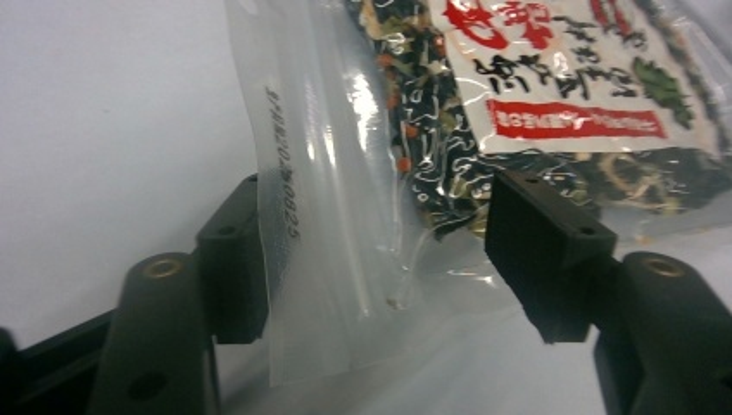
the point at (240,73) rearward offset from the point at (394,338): 2.2 cm.
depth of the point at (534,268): 8.0 cm.
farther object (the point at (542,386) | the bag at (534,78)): The bag at (534,78).
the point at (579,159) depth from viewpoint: 12.5 cm.
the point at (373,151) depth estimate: 12.3 cm.
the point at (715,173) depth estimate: 14.5 cm.
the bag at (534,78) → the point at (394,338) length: 10.0 cm.
